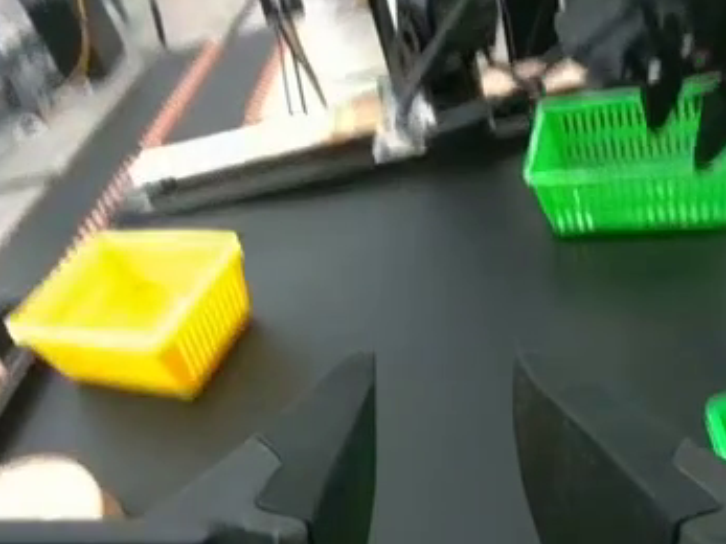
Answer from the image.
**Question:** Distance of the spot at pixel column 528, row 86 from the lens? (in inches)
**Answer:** 24.8

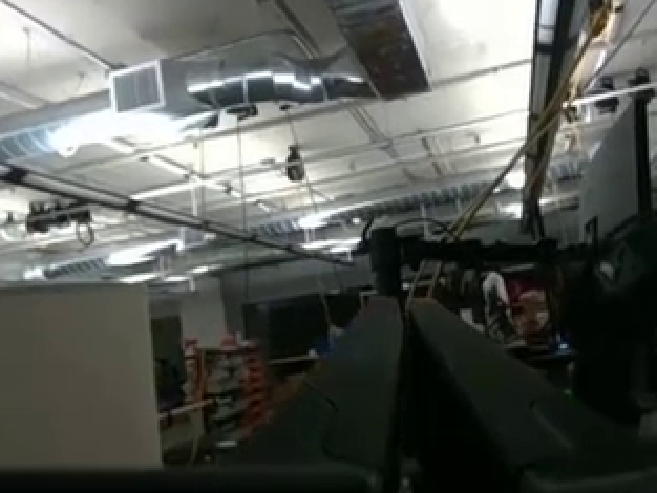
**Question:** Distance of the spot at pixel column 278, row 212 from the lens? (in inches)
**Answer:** 214.8

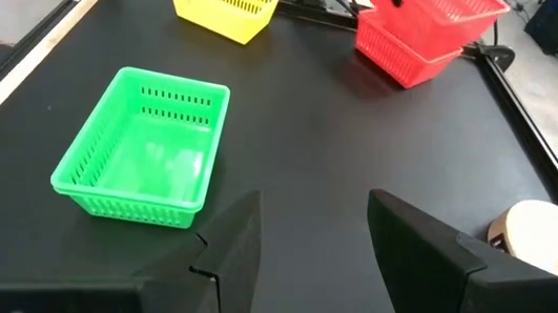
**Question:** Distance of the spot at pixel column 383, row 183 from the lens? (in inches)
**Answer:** 15.8

